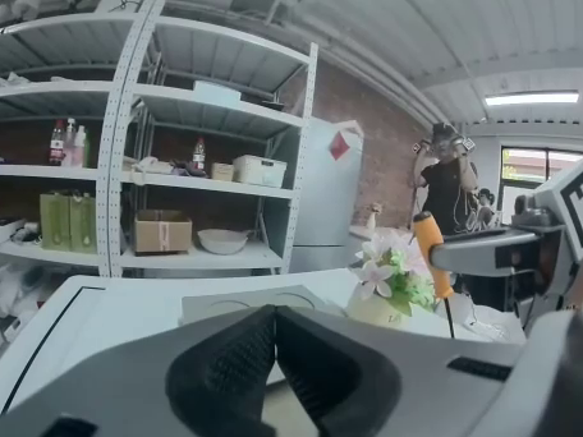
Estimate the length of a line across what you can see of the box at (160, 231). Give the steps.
Actual size: about 27.8 cm
Edge pixels: (134, 231), (191, 231)
Size in pixels = 191 - 134 = 57 px
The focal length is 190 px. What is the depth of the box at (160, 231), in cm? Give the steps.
Depth = focal length * actual size / size in pixels = 190 * 27.8 / 57 = 92.7 cm
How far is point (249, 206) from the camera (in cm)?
168.2
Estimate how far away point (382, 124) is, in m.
2.19
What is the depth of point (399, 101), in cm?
207.1
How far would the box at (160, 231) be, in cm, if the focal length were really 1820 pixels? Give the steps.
Depth = focal length * actual size / size in pixels = 1820 * 27.8 / 57 = 887.6 cm
